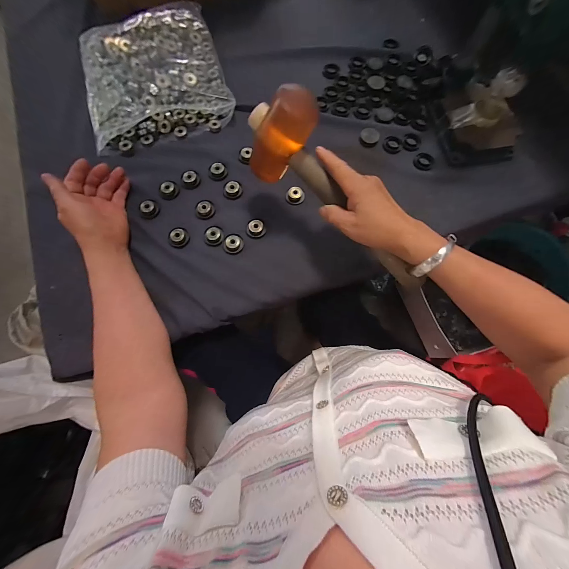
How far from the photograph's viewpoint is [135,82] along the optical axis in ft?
1.461

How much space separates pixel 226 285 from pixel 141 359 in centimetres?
14.6

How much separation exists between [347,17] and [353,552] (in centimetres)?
91.9

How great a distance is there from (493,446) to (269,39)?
0.853m

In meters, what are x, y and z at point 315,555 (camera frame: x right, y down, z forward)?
(0.016, 0.143, 0.132)

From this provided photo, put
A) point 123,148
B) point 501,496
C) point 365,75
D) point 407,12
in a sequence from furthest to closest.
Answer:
point 407,12, point 365,75, point 123,148, point 501,496

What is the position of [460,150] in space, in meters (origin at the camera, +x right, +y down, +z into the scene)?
(0.299, -0.228, 0.423)

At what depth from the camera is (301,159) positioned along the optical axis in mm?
301

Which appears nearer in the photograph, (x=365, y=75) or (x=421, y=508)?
(x=421, y=508)

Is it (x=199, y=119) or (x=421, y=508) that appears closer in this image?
(x=421, y=508)

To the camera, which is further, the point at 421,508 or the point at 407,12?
the point at 407,12

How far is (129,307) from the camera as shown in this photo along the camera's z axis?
342mm

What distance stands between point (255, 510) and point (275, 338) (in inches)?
19.63

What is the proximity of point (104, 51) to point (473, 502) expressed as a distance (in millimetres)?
776

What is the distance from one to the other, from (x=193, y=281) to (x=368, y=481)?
0.318 meters

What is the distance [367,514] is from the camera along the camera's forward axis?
137 mm

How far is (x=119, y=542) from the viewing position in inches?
6.83

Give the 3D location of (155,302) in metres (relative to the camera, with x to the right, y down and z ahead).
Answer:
(-0.187, 0.026, 0.362)

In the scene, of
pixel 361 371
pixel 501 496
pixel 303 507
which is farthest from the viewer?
pixel 361 371

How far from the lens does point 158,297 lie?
365 millimetres

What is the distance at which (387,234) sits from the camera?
271 mm

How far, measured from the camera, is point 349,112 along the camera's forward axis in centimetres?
46.8

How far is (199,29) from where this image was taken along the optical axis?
0.510 meters
